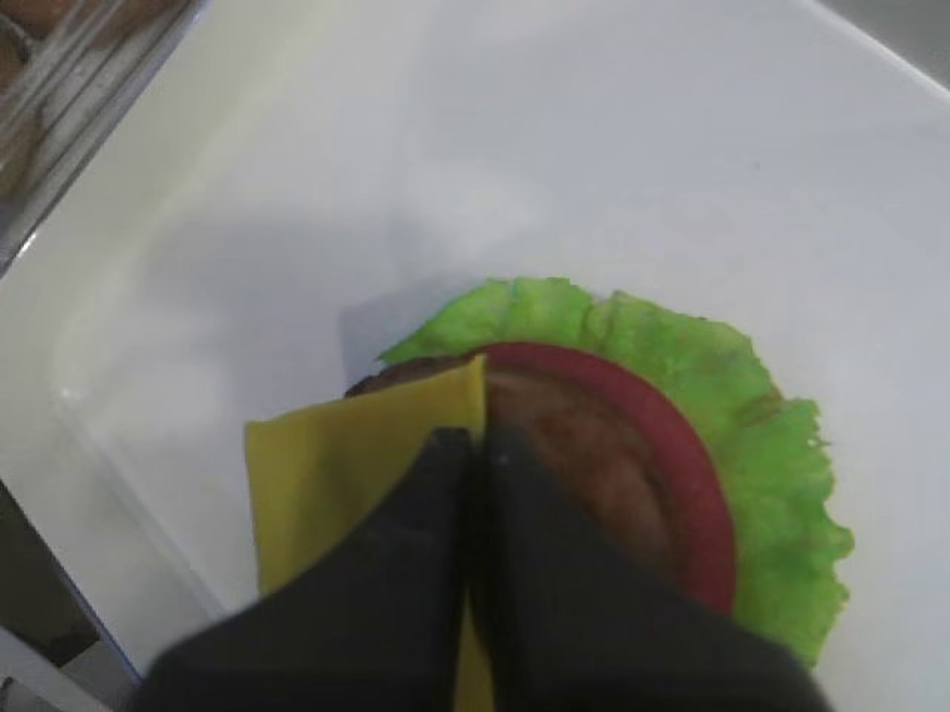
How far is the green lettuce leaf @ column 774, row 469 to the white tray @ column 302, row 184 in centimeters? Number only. 15.2
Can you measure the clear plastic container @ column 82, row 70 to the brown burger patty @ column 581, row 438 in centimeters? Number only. 20.2
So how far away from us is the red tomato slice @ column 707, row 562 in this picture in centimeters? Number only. 14.3
